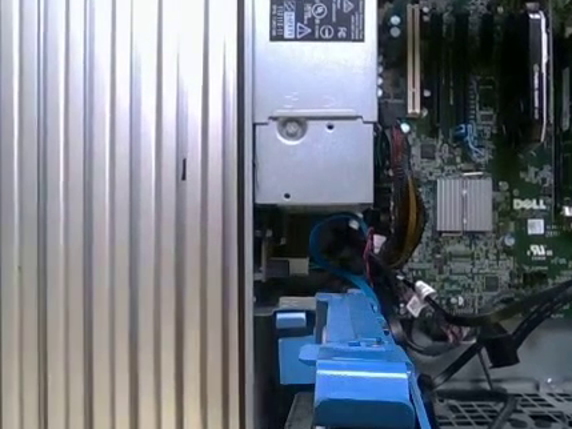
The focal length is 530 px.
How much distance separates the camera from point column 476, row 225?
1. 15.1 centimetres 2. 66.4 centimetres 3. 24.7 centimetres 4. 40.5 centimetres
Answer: 4.
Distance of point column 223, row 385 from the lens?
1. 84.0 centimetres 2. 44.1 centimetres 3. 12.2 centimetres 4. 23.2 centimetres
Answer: 2.
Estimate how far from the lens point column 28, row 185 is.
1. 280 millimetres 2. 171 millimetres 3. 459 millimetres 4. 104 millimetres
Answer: 3.
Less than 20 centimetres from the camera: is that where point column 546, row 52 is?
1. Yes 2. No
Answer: 2.
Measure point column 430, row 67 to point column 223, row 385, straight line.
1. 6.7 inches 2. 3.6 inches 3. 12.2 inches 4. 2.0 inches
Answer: 3.
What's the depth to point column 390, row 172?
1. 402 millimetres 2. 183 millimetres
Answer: 1.
